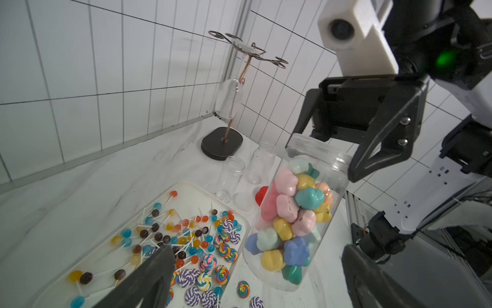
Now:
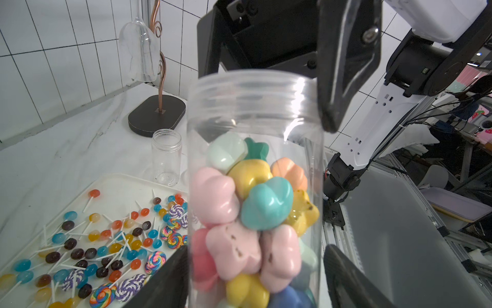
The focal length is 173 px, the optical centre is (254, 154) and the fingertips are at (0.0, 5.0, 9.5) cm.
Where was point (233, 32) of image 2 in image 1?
[325, 100]
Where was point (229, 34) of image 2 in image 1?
[322, 101]
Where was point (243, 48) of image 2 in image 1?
[327, 109]
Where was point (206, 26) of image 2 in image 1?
[311, 99]
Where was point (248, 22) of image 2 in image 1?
[337, 100]
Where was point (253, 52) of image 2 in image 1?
[333, 114]
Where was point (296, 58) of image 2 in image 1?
[358, 130]
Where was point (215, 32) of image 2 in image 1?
[315, 103]
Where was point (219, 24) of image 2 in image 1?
[319, 98]
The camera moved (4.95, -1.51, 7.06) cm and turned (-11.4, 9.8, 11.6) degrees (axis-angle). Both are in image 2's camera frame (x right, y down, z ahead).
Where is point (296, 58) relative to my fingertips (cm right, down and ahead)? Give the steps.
Match in image 1: (358, 130)
Lens distortion: small
Without the rotation = (358, 130) rotated by (11.4, -9.8, -11.6) degrees = (316, 80)
Parallax in y = 80 - 58 = 22 px
Pixels from centre = 80 - 154 = -74 px
Depth = (focal length * move down - pixels from centre * move ahead) / parallax = (173 * (-1.51) - (-74) * 7.06) / 22 = (-261.23 - (-522.44)) / 22 = 261.21 / 22 = 11.9 cm
Right of the camera: about 2.9 cm
Down from the camera: about -6.2 cm
Offset = (right, down, depth) - fingertips = (2.9, -6.2, 11.9) - (0.0, 5.0, 9.5) = (2.9, -11.2, 2.4) cm
Between the fingers? no
